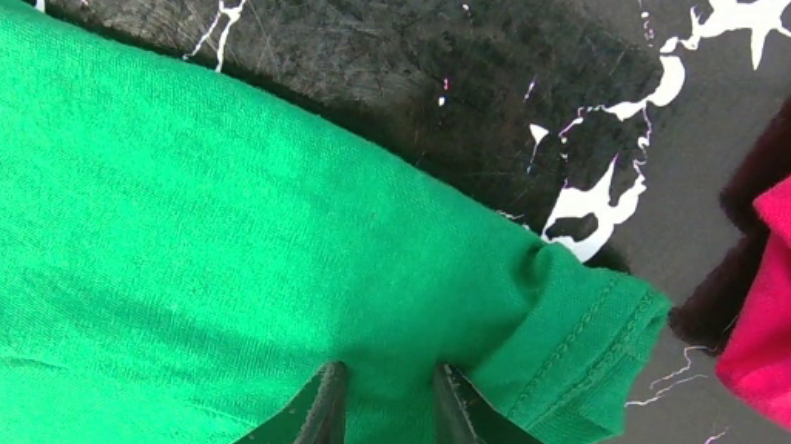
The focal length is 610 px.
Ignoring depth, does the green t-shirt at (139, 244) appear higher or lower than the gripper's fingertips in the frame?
higher
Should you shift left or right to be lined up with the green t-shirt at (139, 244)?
left
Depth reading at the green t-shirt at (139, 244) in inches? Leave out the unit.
5.6
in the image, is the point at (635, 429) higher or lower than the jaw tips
lower
